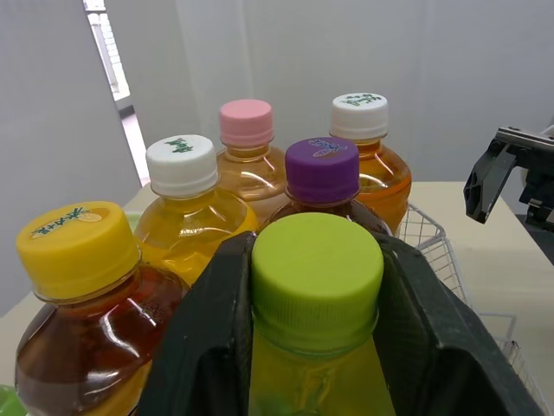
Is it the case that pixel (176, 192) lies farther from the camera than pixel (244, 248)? yes
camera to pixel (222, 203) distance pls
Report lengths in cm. about 16.1 centimetres
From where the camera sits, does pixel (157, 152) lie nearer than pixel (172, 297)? no
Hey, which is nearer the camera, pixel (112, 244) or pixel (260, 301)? pixel (260, 301)
